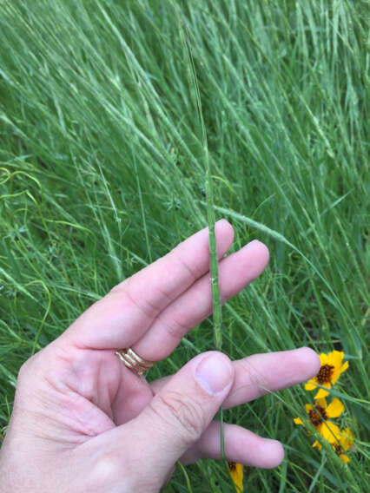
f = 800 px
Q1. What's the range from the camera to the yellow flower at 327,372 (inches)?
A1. 13.0 in

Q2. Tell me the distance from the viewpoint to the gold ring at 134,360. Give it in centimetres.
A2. 34.5 cm

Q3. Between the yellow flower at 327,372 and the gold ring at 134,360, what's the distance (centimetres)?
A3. 8.3 cm

